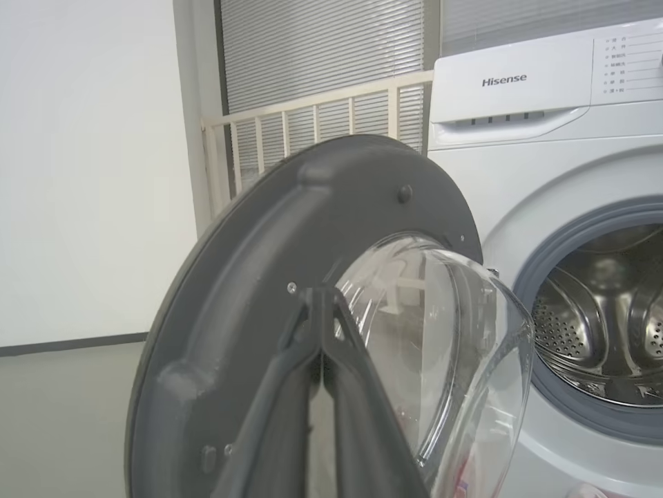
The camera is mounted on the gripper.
Q: Can you tell how far the surface at (34, 220) is from the camera, in cm? Round it.
A: ~103 centimeters.
Q: How big is the depth gap between the surface at (371, 37) and the surface at (619, 176), in cm? Round it.
A: ~80 centimeters.
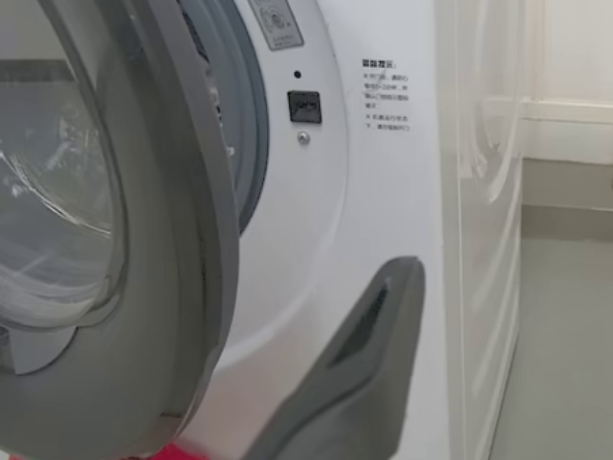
Q: Can you tell how far the door at pixel (164, 223) is from the camera, in cm? Round it.
A: ~38 centimeters.
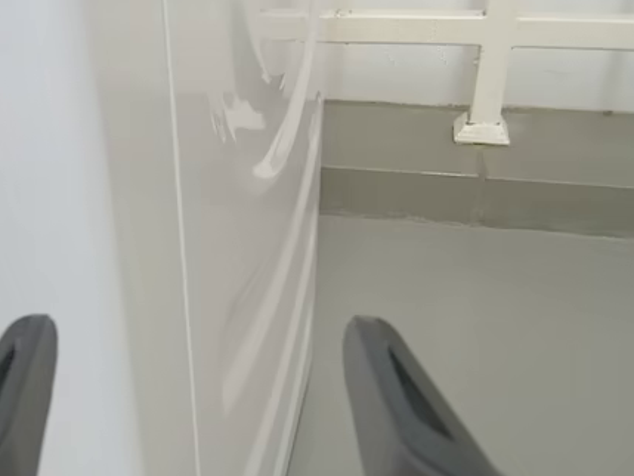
Q: Can you tell how far the surface at (113, 423) is from the camera, in cm? Round it.
A: ~21 centimeters.
